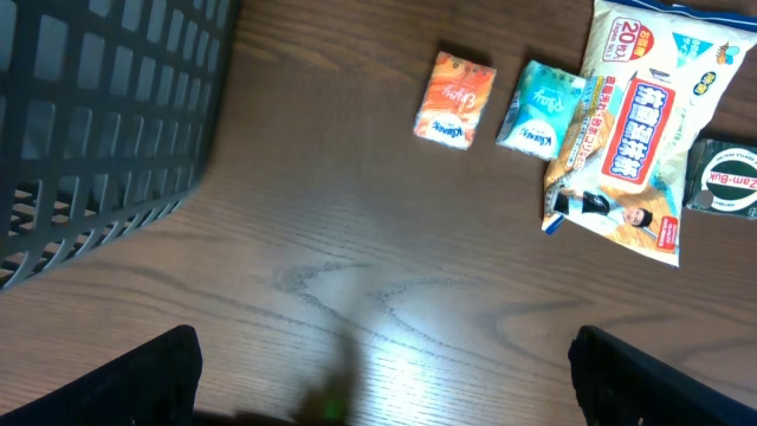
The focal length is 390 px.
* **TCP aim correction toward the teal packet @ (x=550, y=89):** right: 14.4 centimeters and up: 2.4 centimeters
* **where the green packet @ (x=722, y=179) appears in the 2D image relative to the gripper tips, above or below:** above
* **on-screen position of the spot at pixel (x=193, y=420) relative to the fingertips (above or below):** below
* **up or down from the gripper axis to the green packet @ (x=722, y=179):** down
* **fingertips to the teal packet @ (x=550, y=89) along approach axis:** 26.9 centimeters
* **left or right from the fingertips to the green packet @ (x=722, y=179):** right
